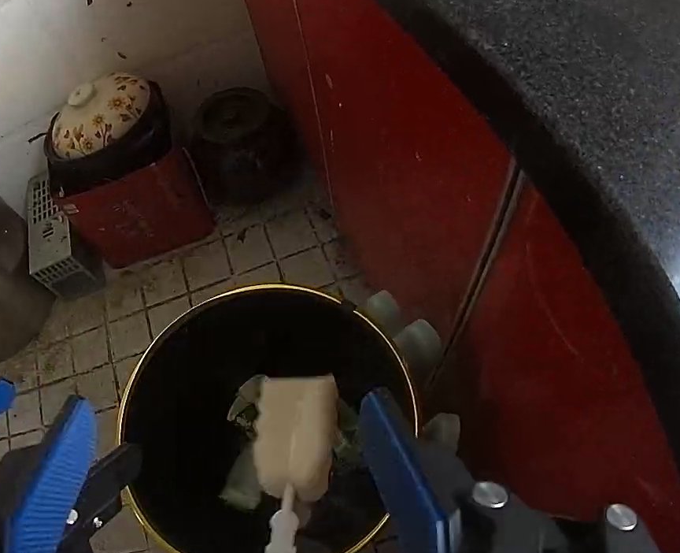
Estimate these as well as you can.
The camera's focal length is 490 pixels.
What's the as-the-crow-flies distance from the spot at pixel (91, 127) to the trash bin at (149, 380)? I need it in centimeters. No need to be exact. Return JSON.

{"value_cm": 59}

Say which is nearer to the lens: the spot at pixel (91, 127) or the trash bin at (149, 380). Return JSON.

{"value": "trash bin at (149, 380)"}

dist the spot at pixel (397, 497) to the spot at pixel (93, 328)? I need it in centimeters. No need to be exact. Return JSON.

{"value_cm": 103}

